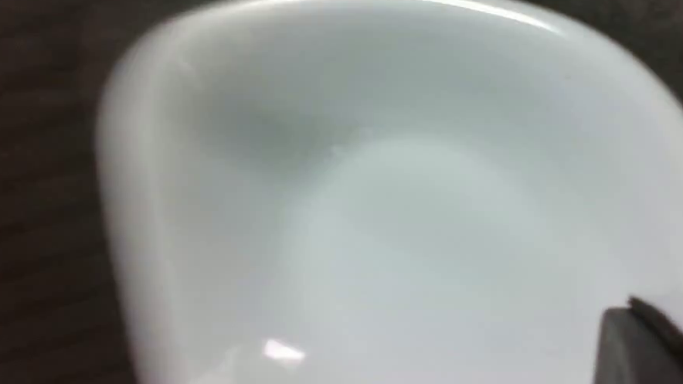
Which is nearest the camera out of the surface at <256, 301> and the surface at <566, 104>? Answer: surface at <566, 104>
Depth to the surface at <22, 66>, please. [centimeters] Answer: 17.4
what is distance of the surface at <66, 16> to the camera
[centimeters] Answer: 16.9
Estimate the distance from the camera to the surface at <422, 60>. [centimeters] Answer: 14.5
